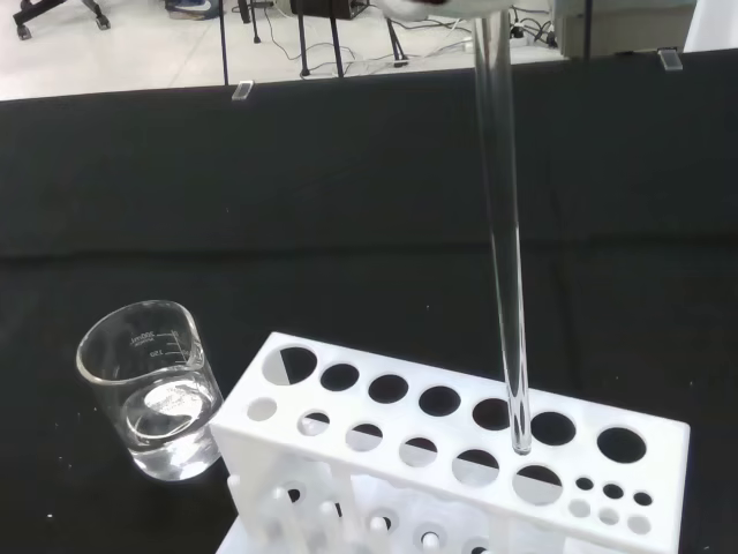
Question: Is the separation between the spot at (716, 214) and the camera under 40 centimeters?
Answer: No

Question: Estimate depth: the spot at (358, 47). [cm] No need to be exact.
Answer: Approx. 278 centimeters

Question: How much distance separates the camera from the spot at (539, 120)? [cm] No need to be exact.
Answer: Approx. 74 centimeters

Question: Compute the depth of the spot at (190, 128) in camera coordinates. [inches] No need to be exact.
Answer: Approx. 32 inches

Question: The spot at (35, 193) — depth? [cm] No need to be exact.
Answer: Approx. 74 centimeters

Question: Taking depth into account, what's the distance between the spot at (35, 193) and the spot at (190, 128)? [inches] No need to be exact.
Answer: Approx. 7 inches

